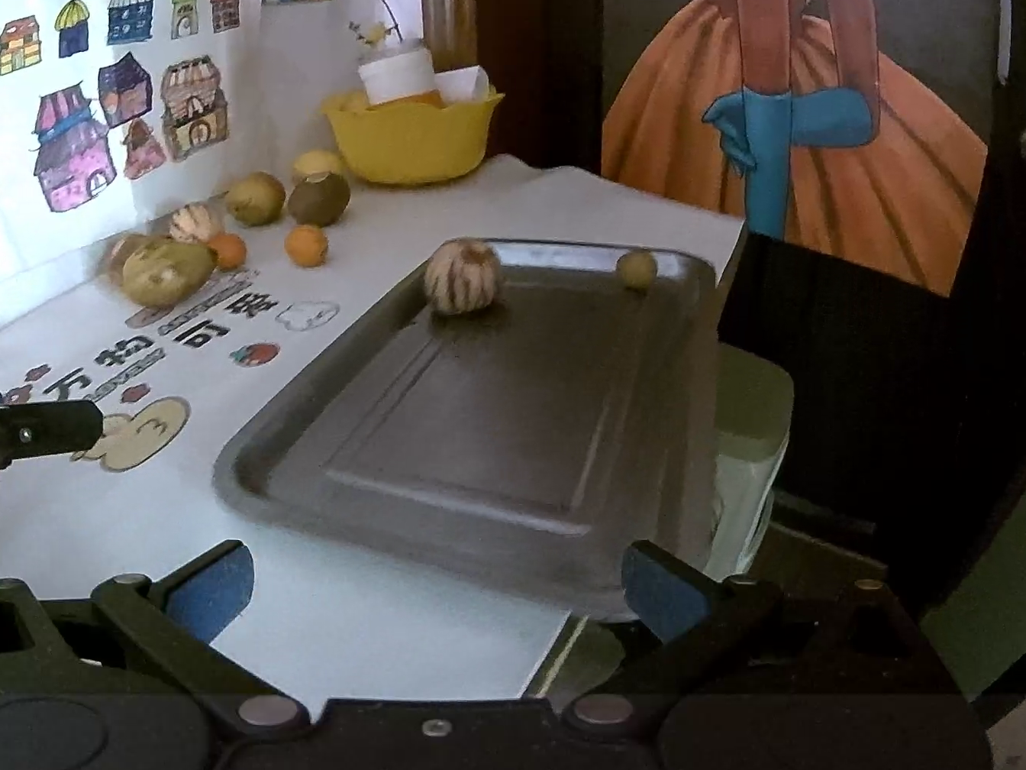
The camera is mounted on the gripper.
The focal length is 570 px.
**Question:** I'm wondering how far the yellow bowl located at (398, 141) is from the metal tray located at (500, 448). Answer in mm.
**Answer:** 419 millimeters

**Question:** I'm wondering how far the striped melon-like fruit located at (462, 279) is from the small greenish-brown fruit located at (322, 197). Answer in mm.
**Answer:** 230 millimeters

**Question:** What width must the gripper clear to close on the striped melon-like fruit located at (462, 279) (mm)?
**Answer:** 47 millimeters

